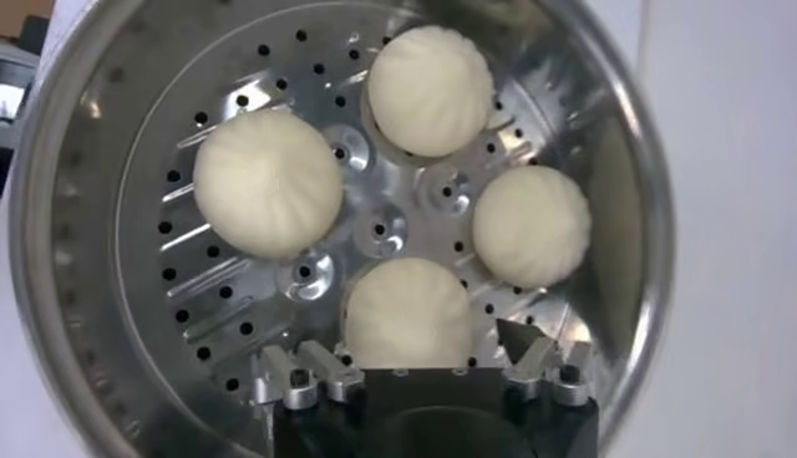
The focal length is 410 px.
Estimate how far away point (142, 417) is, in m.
0.181
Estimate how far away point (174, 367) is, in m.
0.210
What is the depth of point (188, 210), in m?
0.223
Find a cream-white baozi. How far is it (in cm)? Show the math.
Location: (430, 80)
Endpoints: (402, 34), (459, 148)
Span in pixels = sqrt((459 - 402)^2 + (148 - 34)^2) = 127 px
Actual span ≈ 7.1 cm
Distance from the camera = focal length * actual span / span in pixels = 410 * 7.1 / 127 = 22.9 cm
